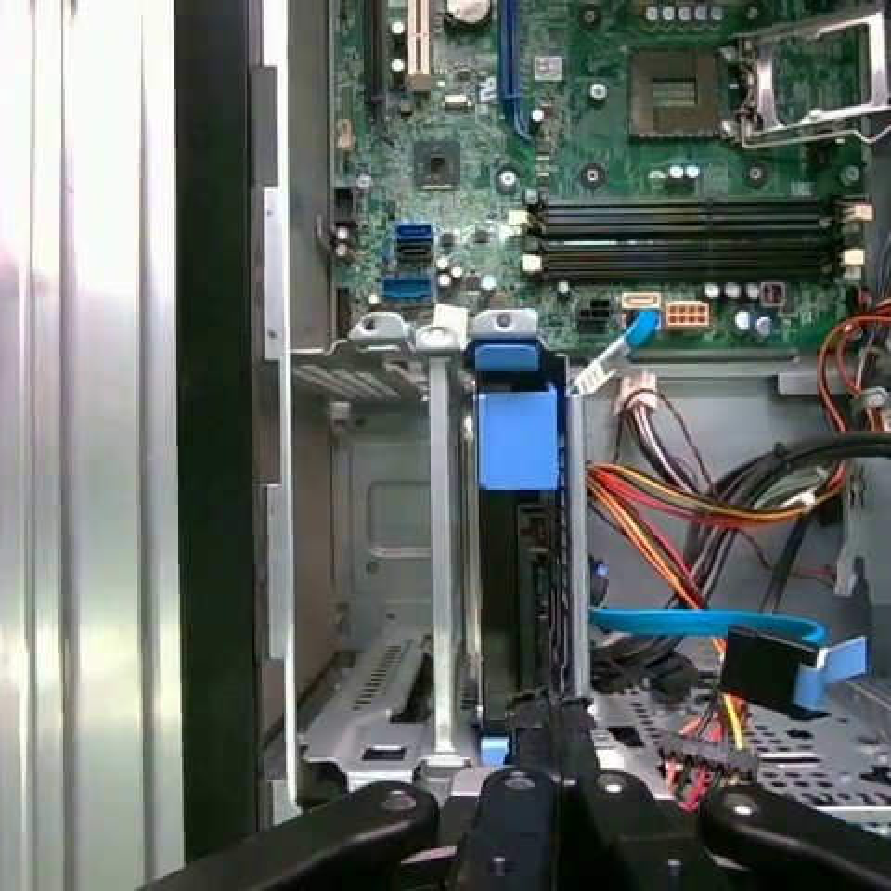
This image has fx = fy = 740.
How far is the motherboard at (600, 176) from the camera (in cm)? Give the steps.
Actual size ≈ 24.1 cm
Edges: (335, 176), (862, 176)
Size in the image = 862 − 335 = 527 px
Distance from the camera = focal length × actual size / size in the image = 740 × 24.1 / 527 = 33.8 cm
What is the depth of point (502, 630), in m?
0.200
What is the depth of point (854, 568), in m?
0.294
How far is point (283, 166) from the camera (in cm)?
18.8
